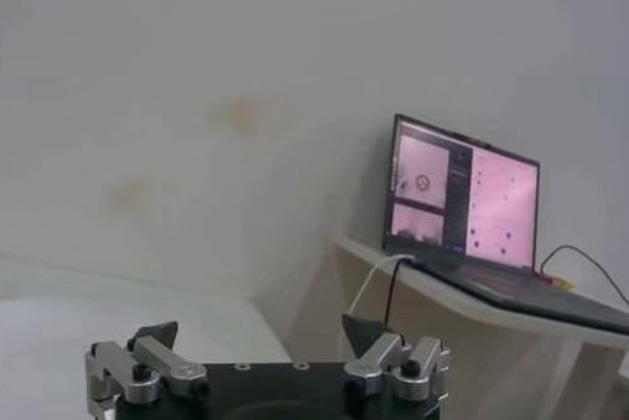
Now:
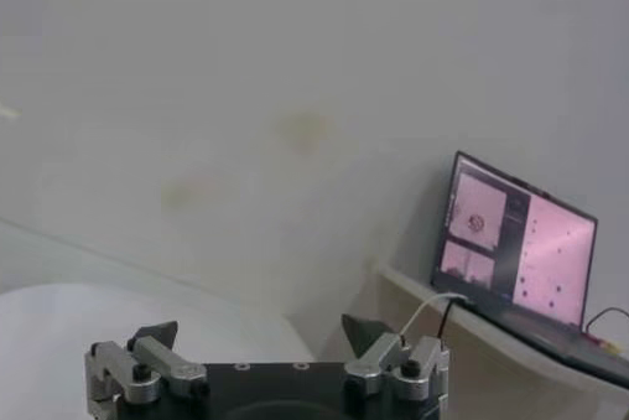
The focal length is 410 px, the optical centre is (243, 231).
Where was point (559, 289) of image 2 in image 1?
[509, 235]
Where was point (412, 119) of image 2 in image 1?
[348, 88]
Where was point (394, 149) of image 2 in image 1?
[333, 120]
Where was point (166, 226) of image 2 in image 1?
[116, 226]
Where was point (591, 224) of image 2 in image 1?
[533, 169]
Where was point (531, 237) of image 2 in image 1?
[477, 189]
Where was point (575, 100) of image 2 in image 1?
[504, 50]
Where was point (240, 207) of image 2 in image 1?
[188, 198]
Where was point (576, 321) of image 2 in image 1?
[528, 263]
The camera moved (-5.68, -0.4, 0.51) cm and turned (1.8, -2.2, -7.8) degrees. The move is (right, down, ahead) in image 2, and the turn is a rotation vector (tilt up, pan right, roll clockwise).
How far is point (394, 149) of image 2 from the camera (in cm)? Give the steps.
Same point in image 1: (333, 120)
Lens distortion: small
With the camera's turn undone = (333, 120) rotated by (-1.8, 2.2, 7.8) degrees = (362, 147)
Disparity in x = 362 − 394 = -32 px
Pixels from centre = 362 − 243 = 119 px
Depth = (focal length × move right − pixels from centre × move ahead) ÷ disparity = (410 × (-5.68) − 119 × 0.51) ÷ (-32) = (-2328.8 − 60.69) ÷ (-32) = -2389.49 ÷ (-32) = 74.7 cm
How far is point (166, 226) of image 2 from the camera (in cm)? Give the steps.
Same point in image 1: (116, 226)
Lens distortion: small
With the camera's turn undone = (116, 226) rotated by (-1.8, 2.2, 7.8) degrees = (134, 223)
Disparity in x = 134 − 166 = -32 px
Pixels from centre = 134 − 243 = -109 px
Depth = (focal length × move right − pixels from centre × move ahead) ÷ disparity = (410 × (-5.68) − (-109) × 0.51) ÷ (-32) = (-2328.8 − (-55.59)) ÷ (-32) = -2273.21 ÷ (-32) = 71.0 cm
